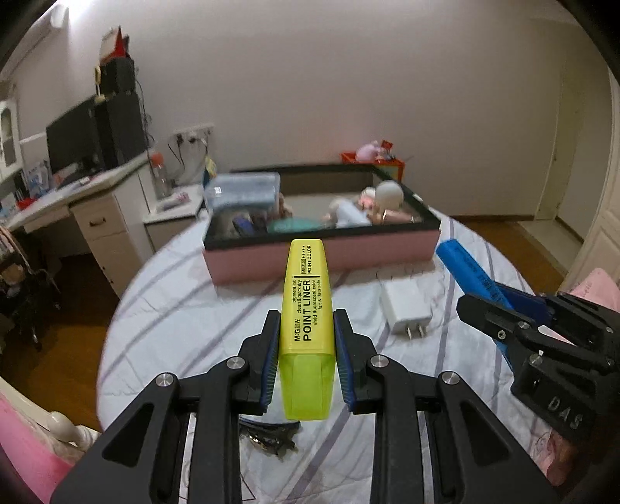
quick check: the spot at pixel (280, 81) or the spot at pixel (186, 182) closer to cam?
=> the spot at pixel (280, 81)
As seen in the photo, which lies farther from the camera: the spot at pixel (380, 396) or the spot at pixel (328, 136)?
=> the spot at pixel (328, 136)
Depth to the spot at pixel (251, 366), please.
=> 7.9 cm
When you look at this picture and think about how far things are from the camera, which would you say is nearer, the spot at pixel (225, 250) or the spot at pixel (332, 420)?
=> the spot at pixel (332, 420)
